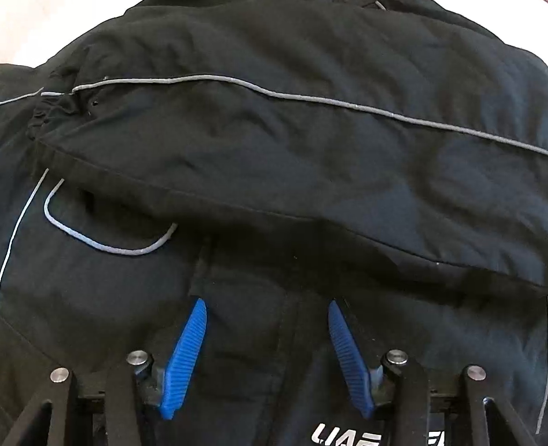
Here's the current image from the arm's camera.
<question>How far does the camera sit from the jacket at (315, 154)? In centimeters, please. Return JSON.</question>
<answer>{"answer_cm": 13.8}</answer>
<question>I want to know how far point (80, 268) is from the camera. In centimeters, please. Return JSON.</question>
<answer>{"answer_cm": 13.2}</answer>
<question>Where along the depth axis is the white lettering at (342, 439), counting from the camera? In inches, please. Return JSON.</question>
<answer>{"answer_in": 3.5}</answer>
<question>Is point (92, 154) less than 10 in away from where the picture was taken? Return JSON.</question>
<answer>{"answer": true}</answer>
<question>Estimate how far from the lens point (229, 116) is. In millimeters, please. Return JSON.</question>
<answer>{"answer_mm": 144}</answer>
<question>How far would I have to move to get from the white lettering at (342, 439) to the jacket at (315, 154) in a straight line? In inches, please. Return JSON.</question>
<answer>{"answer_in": 5.3}</answer>
